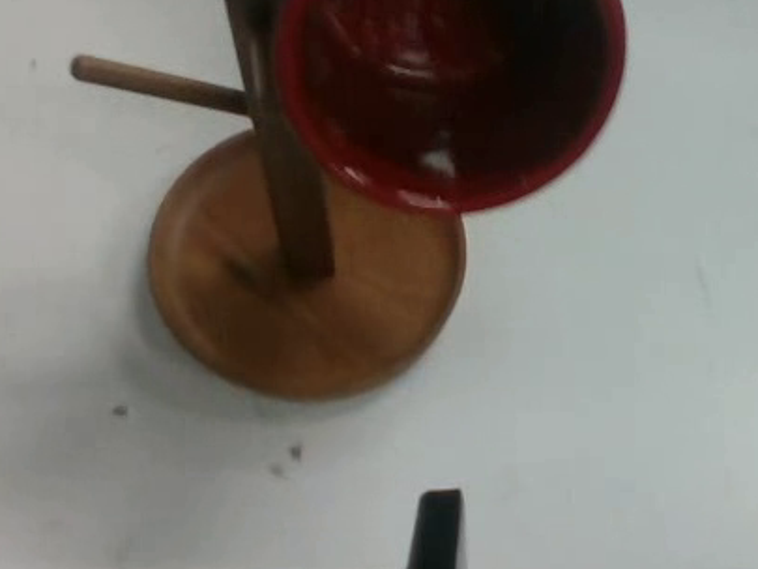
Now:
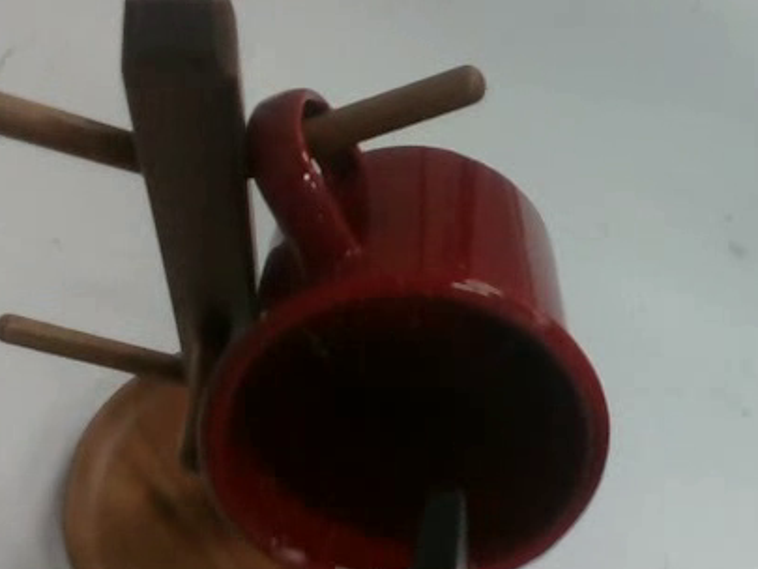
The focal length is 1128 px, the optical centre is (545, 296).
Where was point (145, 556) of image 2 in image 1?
[230, 314]
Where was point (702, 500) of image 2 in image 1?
[725, 214]
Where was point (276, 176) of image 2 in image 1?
out of view
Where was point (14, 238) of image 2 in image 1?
[54, 64]
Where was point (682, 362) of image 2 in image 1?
[689, 97]
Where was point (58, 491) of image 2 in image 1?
[142, 274]
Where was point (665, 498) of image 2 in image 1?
[690, 217]
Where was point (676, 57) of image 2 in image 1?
out of view
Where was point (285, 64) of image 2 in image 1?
out of view
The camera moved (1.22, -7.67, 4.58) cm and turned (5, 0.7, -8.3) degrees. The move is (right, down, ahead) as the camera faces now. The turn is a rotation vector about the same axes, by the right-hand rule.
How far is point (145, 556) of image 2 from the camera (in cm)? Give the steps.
Match in image 1: (230, 314)
Lens distortion: small
With the camera's turn undone = (230, 314) rotated by (-5, -0.7, 8.3) degrees = (208, 366)
Disparity in y = 366 - 556 = -190 px
Pixels from centre = 366 - 296 = 70 px
Depth = (focal length * move down - pixels from centre * move ahead) / disparity = (1128 * (-7.67) - 70 * 4.58) / (-190) = (-8651.76 - 320.6) / (-190) = -8972.36 / (-190) = 47.2 cm
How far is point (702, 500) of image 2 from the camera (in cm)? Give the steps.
Match in image 1: (725, 214)
Lens distortion: small
With the camera's turn undone = (725, 214) rotated by (-5, -0.7, 8.3) degrees = (713, 338)
Disparity in y = 338 - 500 = -162 px
Pixels from centre = 338 - 296 = 42 px
Depth = (focal length * move down - pixels from centre * move ahead) / disparity = (1128 * (-7.67) - 42 * 4.58) / (-162) = (-8651.76 - 192.36) / (-162) = -8844.12 / (-162) = 54.6 cm
